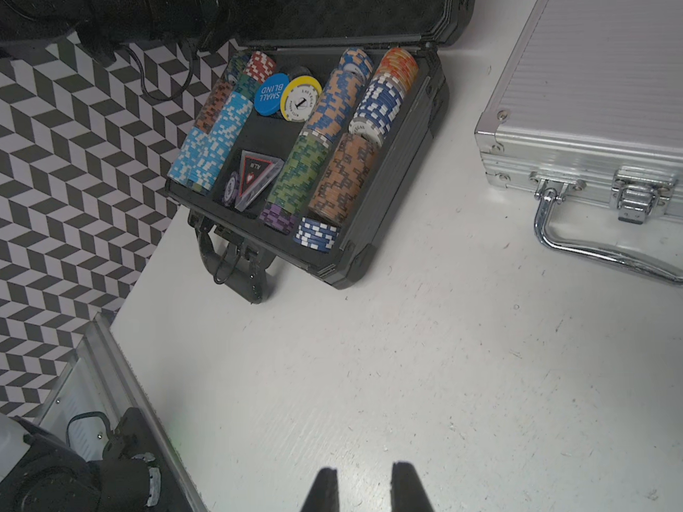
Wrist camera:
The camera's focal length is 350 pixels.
In this picture, how far from the camera is the silver case at (661, 91)?
207 millimetres

How far are the spot at (561, 174) and the silver case at (661, 91) from each other?
59 millimetres

How much distance lies between the spot at (614, 382) and the spot at (388, 49), point to point?
289 millimetres

Depth of the spot at (257, 295) from the viewer?
357 millimetres

Estimate how far the spot at (266, 228) lies from the spot at (257, 295) in the physical scene.
70 millimetres

Find the real distance, not the image one, between the spot at (161, 378) and the spot at (431, 275).
335 millimetres

From this vantage point, how far off is the spot at (561, 174)?
245 millimetres

